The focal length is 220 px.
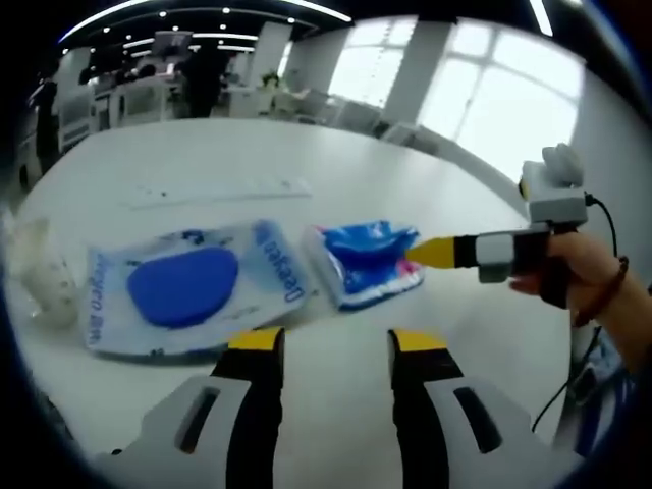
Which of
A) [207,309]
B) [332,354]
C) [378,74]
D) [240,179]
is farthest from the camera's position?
[378,74]

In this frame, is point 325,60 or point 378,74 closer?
point 378,74

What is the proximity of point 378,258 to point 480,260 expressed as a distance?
114 millimetres

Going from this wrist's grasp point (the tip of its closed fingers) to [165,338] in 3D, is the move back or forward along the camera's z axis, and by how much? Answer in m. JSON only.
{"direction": "back", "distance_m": 0.019}

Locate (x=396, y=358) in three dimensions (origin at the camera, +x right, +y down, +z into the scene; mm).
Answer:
(28, 54, 84)

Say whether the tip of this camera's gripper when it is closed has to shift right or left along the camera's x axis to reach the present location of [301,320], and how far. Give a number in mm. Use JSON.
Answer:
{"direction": "left", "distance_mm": 25}

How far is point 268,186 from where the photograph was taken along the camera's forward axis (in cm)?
32.6

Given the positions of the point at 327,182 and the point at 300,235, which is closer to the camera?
the point at 300,235

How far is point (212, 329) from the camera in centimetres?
12.6

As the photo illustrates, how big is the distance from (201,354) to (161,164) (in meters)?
0.366

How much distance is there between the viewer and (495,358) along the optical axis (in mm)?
179

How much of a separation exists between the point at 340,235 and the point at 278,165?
0.857ft

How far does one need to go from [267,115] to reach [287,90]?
564mm

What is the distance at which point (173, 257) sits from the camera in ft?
0.521

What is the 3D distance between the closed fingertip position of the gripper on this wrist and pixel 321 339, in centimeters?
5.0

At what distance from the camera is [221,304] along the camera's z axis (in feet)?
0.471

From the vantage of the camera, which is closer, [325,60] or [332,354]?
[332,354]

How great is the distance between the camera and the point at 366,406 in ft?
0.407

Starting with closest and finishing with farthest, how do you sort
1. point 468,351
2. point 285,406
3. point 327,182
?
1. point 285,406
2. point 468,351
3. point 327,182

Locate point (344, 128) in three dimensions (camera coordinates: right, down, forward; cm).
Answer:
(11.0, -116.2, 207.5)

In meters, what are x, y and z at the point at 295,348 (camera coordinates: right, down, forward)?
(-0.030, 0.085, 0.150)

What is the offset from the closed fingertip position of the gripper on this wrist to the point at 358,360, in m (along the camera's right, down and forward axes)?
(0.022, 0.048, 0.031)

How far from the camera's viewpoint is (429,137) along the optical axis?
216.4 centimetres

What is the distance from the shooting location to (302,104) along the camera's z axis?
243.7 centimetres

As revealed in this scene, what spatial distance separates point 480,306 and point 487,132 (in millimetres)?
2219

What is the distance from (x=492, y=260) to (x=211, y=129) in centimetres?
70.7

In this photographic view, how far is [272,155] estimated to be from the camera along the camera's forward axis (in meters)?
0.441
